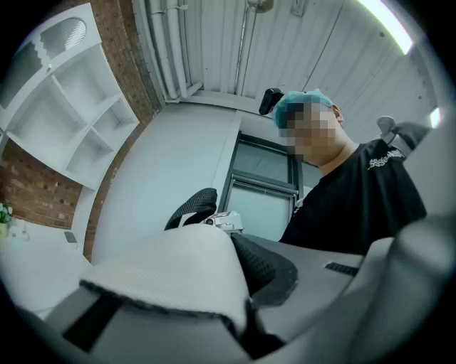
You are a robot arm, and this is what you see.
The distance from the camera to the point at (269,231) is 108 cm.
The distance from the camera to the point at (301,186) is 126 cm.
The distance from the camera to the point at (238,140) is 156 cm.
